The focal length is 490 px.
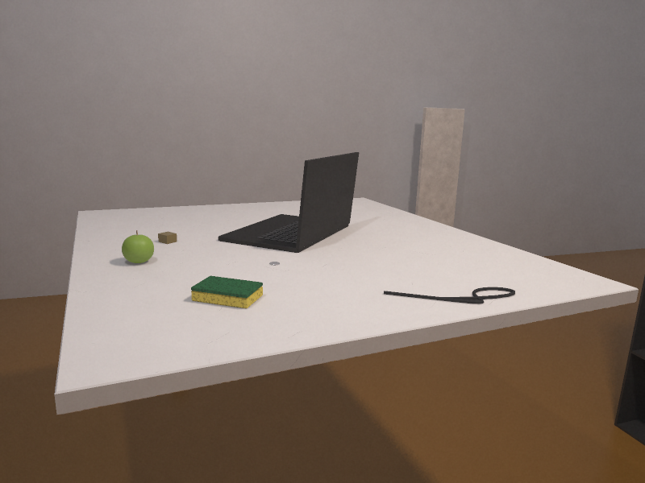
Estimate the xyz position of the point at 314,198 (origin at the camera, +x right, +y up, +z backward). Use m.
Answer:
(-0.020, 0.100, -1.146)

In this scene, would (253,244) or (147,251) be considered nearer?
(147,251)

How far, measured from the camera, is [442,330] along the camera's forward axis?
0.773 meters

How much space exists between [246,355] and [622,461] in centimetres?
168.4

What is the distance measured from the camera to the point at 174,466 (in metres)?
1.627

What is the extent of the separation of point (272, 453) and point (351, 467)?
0.907ft

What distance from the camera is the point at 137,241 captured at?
99.7cm

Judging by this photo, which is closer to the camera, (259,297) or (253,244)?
(259,297)

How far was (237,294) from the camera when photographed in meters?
0.801

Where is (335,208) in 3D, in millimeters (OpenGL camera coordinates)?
(35, 86, -1293)

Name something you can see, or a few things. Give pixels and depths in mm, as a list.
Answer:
- laptop (316,208): 1172 mm
- block (167,237): 1173 mm
- sponge (226,291): 808 mm

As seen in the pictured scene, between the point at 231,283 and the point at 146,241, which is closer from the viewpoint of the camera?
the point at 231,283

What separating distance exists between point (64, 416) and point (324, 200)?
1413 millimetres

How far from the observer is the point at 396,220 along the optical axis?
151.6cm

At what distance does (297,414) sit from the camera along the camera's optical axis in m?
1.931

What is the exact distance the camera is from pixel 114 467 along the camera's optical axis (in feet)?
5.300

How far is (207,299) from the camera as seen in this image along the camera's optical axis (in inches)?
32.25

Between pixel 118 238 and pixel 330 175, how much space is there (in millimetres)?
545
